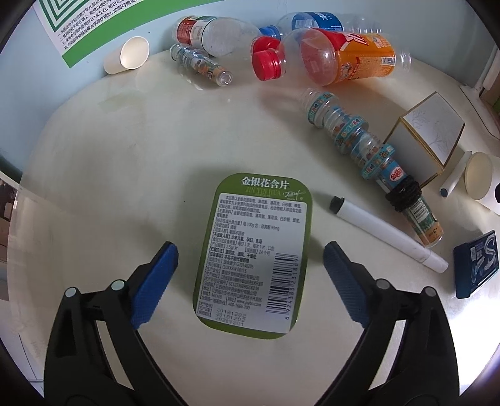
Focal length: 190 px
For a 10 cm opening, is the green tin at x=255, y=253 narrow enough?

yes

